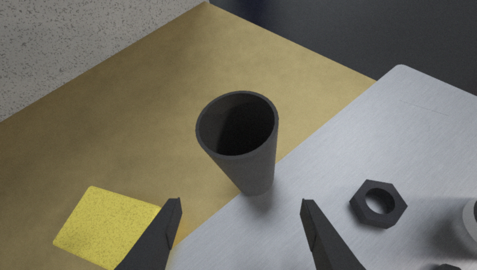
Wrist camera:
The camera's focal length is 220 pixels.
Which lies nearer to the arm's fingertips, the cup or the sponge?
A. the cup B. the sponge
A
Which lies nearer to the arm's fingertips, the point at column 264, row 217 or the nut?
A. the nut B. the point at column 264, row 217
B
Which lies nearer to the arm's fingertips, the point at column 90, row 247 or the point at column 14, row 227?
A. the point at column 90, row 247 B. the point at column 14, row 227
A
